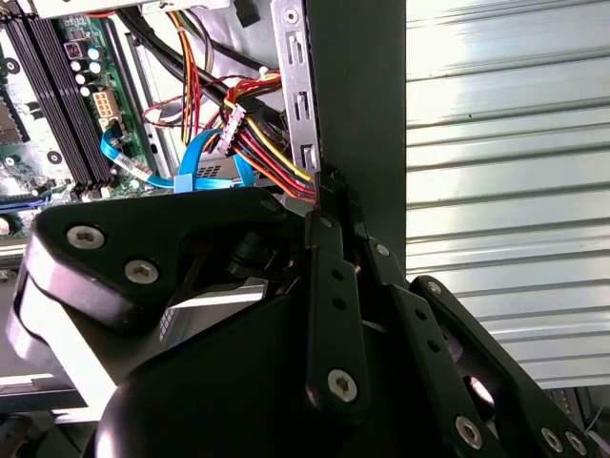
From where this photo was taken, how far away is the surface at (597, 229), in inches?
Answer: about 15.0 in
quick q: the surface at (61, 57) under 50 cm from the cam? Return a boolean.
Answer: true
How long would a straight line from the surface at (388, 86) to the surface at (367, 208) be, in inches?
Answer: about 2.1 in
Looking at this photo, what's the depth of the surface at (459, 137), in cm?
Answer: about 33.5 cm
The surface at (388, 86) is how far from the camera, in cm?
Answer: about 14.6 cm
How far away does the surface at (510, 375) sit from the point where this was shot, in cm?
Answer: about 9.4 cm
